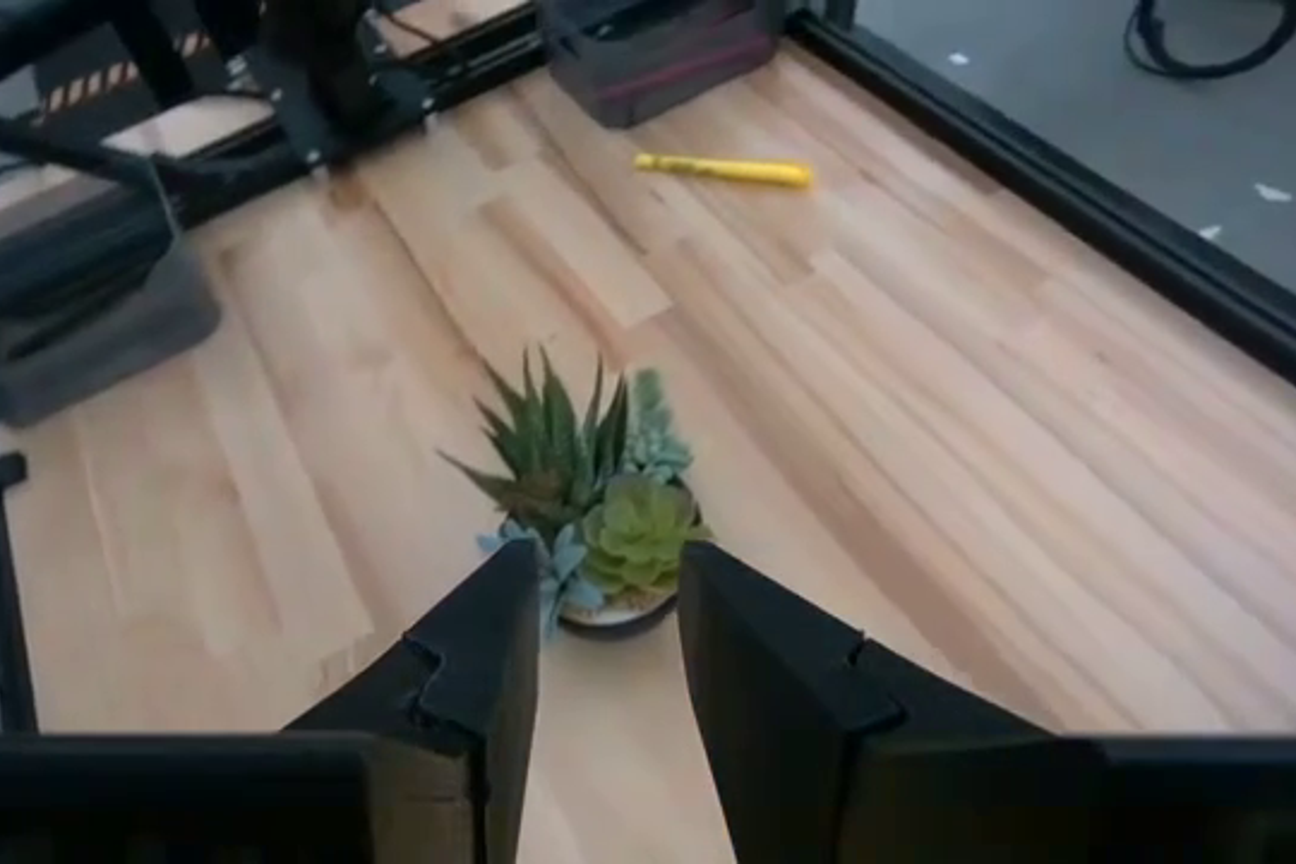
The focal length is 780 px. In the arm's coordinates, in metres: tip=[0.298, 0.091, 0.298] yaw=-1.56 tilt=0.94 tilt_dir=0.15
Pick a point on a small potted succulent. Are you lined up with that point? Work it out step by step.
Small potted succulent: pixel (586, 490)
Where the gripper would land if it went straight down: (680, 825)
Gap right in the image ≈ -0.031 m
Gap up in the image ≈ 0.138 m
Image right, in the arm's axes = (cos(yaw), sin(yaw)) = (cos(-1.56), sin(-1.56)) = (0.011, -1.000)
Image up, in the arm's axes = (-sin(yaw), cos(yaw)) = (1.000, 0.011)
Move = gap right · image right + gap up · image up = -0.031 · (0.011, -1.000) + 0.138 · (1.000, 0.011) = (0.138, 0.033) m
Goal = tip + move = (0.298, 0.091) + (0.138, 0.033) = (0.436, 0.124) m
Length of the move = √(0.138² + 0.033²) = 0.142 m
Lined up (within 0.02 m)? 0.142 ≥ 0.02, so no
